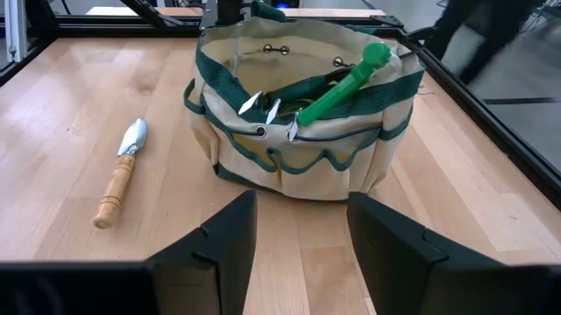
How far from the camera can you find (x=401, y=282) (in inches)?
2.68

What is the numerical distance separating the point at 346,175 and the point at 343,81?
81 mm

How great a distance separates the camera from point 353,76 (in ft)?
0.661

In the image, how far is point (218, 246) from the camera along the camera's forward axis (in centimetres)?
6.5

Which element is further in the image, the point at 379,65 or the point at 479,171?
the point at 479,171

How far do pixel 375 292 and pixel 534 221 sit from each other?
12.48 inches

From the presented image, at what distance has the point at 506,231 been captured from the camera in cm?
28.3

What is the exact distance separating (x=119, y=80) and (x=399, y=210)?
45.4 centimetres

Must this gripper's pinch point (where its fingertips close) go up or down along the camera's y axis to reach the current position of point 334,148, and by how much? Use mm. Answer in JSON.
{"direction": "up", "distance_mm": 26}

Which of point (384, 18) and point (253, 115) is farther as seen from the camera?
point (384, 18)

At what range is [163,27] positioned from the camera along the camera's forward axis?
1.882 ft

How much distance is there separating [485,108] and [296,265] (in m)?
0.369

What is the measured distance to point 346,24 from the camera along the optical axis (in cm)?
65.1

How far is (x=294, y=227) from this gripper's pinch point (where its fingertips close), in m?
0.176

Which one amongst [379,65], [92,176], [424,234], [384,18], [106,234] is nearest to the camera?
[424,234]

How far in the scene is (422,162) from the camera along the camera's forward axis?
1.151 feet

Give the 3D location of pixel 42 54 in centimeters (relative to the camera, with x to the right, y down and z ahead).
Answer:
(-43.3, -18.9, 51.2)

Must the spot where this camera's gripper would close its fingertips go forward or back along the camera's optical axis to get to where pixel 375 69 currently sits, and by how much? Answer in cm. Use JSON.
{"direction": "forward", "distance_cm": 8.7}

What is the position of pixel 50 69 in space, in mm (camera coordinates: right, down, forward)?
(-388, -150, 475)

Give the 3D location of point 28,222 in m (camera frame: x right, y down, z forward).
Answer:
(-0.239, 0.062, 0.267)

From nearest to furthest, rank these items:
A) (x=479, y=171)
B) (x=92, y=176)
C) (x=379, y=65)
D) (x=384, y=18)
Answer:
(x=379, y=65) → (x=92, y=176) → (x=479, y=171) → (x=384, y=18)

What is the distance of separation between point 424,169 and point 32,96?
1.829 ft

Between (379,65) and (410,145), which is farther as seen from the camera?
(410,145)

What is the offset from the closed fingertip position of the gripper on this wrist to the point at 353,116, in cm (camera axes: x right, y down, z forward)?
(4.4, -4.9, 10.0)

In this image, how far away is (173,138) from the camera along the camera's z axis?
14.29 inches

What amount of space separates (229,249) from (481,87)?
269.8cm

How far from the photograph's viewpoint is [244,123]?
8.97 inches
